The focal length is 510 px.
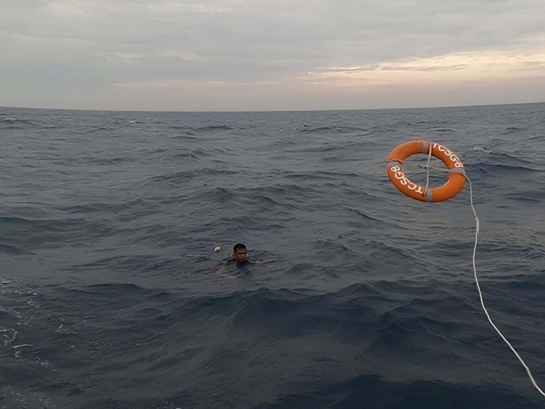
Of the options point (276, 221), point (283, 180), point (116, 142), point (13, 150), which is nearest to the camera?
point (276, 221)

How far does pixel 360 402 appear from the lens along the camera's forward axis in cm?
514

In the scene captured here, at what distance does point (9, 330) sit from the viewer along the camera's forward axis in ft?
22.7

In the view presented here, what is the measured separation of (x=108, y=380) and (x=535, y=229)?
362 inches

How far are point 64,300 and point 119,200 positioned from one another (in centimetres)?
752

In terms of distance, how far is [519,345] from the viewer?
6069 millimetres

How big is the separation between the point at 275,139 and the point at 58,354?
30.1 meters

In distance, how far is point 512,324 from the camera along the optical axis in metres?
6.60

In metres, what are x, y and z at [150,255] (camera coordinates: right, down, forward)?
(-2.39, 1.01, 10.16)

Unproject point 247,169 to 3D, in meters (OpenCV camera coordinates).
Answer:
(-1.02, -1.47, 21.34)

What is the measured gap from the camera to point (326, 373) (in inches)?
224

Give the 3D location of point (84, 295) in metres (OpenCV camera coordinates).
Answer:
(-2.96, 1.44, 8.18)

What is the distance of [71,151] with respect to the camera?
26.4 m

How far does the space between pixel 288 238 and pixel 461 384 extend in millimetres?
6355

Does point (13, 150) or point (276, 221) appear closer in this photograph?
point (276, 221)

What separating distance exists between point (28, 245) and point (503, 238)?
9.83m

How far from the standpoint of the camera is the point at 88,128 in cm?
4511

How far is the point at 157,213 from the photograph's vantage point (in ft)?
44.5

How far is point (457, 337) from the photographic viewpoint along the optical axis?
252 inches

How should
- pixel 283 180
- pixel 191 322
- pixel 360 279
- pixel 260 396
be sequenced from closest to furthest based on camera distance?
pixel 260 396 → pixel 191 322 → pixel 360 279 → pixel 283 180

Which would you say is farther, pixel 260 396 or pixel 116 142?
pixel 116 142

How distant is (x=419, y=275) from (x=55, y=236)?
784 cm

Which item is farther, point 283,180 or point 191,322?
point 283,180
